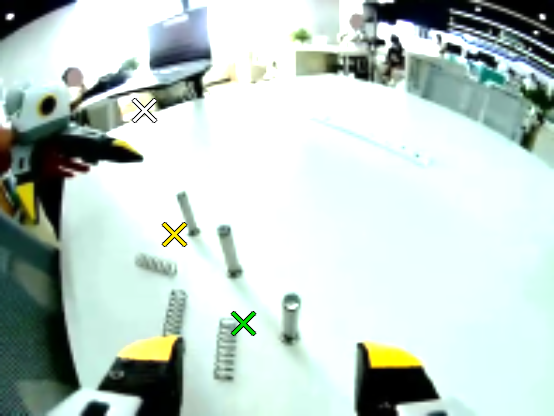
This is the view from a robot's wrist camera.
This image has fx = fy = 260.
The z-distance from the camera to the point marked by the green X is 202 millimetres.
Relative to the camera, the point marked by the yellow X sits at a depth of 291 millimetres.
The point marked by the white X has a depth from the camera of 3085 millimetres.
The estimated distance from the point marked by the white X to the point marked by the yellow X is 3581 millimetres.
